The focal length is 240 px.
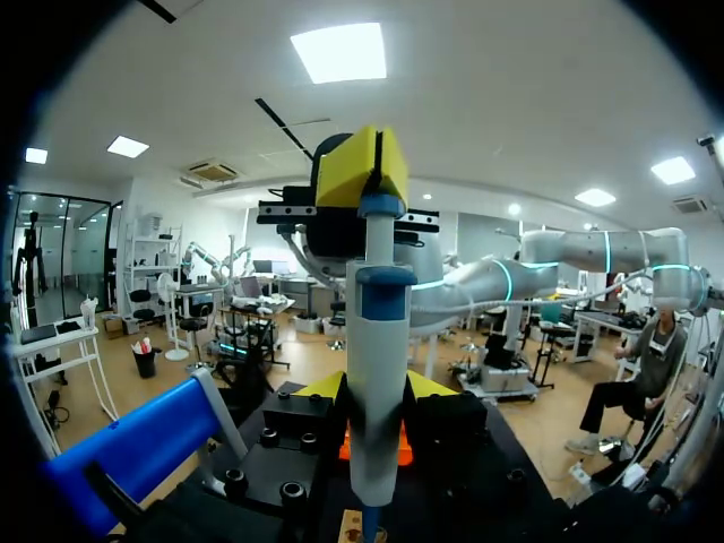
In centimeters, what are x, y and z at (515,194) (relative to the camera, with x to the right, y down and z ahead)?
(240.2, -151.2, 335.4)

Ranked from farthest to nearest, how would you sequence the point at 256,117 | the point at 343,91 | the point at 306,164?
the point at 306,164 > the point at 256,117 > the point at 343,91

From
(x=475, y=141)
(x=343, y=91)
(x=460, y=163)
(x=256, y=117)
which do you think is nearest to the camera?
(x=343, y=91)

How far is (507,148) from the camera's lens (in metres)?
2.149

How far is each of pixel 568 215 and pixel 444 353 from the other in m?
3.793

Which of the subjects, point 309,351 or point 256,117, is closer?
point 256,117

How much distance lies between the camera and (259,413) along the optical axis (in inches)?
20.50

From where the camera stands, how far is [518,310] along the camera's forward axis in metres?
2.160

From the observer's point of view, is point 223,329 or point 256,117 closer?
point 256,117

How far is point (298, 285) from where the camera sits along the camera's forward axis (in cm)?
532.4

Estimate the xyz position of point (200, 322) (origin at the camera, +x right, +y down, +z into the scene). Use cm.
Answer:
(-168.6, 38.8, 188.8)

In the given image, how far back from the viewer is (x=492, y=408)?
599 mm

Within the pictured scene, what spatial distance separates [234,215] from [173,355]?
454.9cm

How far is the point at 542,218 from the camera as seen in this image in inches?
167.52

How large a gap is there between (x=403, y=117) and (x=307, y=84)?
0.981 m

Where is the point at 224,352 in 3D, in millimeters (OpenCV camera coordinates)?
(-1688, 785, 2273)

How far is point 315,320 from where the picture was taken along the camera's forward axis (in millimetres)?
3708

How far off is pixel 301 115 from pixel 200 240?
4.024 metres

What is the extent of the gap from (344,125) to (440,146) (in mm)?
1154

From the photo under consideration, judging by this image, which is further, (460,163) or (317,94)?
(460,163)

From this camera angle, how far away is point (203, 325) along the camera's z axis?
1897mm

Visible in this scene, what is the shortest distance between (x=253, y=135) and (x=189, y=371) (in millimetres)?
2715

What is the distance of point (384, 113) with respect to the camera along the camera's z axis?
189.6 centimetres
